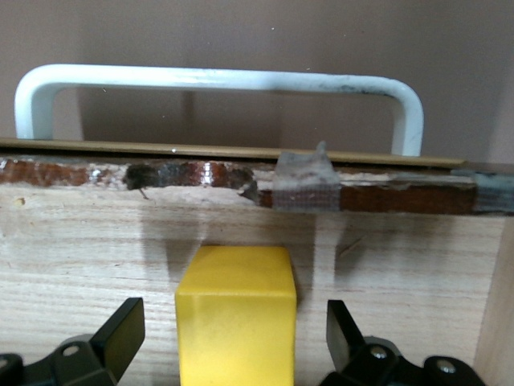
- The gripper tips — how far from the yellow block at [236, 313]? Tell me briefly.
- The yellow block at [236, 313] sits 0.039 m from the gripper's fingertips.
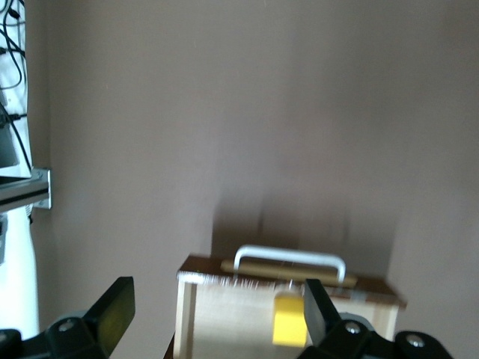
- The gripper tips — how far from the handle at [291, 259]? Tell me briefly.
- The handle at [291, 259] sits 0.339 m from the gripper's fingertips.
